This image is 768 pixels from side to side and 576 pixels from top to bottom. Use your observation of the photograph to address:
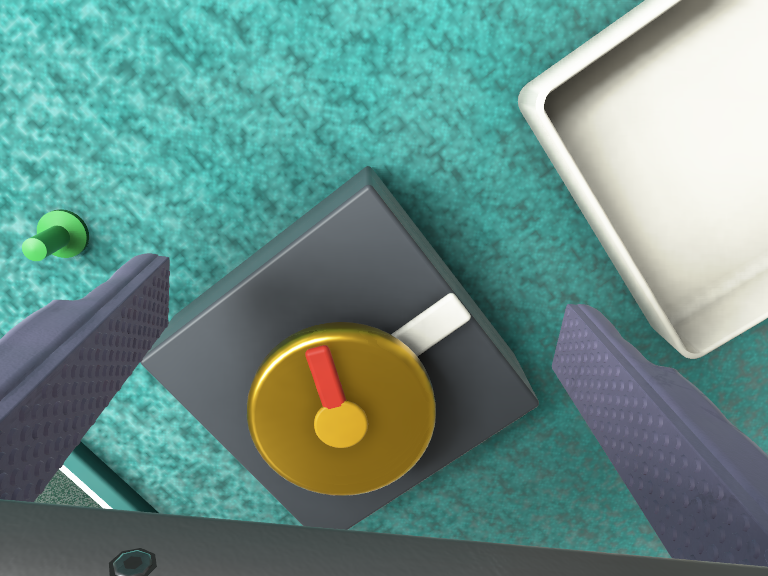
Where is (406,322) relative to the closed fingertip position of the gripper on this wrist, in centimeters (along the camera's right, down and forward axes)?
(1.4, 0.5, 4.6)

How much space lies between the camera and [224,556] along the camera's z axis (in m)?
0.070

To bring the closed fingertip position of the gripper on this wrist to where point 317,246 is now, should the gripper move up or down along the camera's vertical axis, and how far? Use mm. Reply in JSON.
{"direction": "up", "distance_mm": 25}

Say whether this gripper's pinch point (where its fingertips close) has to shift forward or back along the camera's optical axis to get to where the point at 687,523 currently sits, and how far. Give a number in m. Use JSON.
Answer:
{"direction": "back", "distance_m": 0.081}

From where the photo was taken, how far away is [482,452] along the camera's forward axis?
33.4 cm

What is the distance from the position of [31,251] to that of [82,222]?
30 millimetres

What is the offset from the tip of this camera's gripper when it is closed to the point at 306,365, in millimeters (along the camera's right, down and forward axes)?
(-23, 19, 20)

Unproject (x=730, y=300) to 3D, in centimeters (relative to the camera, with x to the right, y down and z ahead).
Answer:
(16.2, 0.6, 29.5)

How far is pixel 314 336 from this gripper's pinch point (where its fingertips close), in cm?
2.8

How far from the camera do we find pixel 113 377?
0.160 m

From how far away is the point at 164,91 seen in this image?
0.885ft

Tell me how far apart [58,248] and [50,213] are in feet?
0.064

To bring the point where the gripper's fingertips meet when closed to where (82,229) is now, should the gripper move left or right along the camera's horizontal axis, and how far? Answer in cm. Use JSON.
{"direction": "left", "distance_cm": 13.1}

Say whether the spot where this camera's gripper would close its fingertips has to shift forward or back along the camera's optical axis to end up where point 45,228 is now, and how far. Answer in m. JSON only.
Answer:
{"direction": "forward", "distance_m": 0.075}

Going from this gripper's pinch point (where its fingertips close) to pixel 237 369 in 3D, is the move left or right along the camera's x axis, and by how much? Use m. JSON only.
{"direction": "left", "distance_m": 0.055}

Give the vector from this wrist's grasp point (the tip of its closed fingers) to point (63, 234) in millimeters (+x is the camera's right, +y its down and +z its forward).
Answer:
(-136, -32, 70)

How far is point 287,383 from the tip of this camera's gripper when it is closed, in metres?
0.046

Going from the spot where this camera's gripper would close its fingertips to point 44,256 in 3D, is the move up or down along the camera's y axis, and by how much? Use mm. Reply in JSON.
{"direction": "up", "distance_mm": 22}

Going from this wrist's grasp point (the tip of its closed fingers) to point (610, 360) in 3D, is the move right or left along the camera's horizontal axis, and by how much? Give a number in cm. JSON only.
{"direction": "right", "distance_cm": 6.7}
